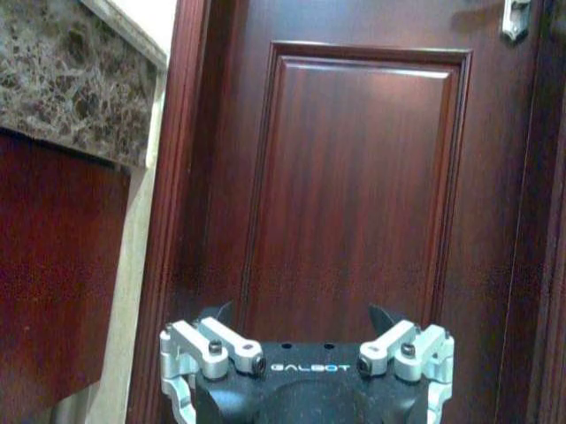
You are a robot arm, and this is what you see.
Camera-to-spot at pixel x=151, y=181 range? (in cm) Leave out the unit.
62.8

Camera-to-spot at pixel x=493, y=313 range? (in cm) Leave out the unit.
55.6

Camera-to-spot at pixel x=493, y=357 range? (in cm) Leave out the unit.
54.8

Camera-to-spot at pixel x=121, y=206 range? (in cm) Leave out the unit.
62.2

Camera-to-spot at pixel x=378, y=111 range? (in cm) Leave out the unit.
62.8

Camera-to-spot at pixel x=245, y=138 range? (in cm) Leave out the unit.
69.1

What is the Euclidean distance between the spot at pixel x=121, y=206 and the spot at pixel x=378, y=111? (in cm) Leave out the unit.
58.1

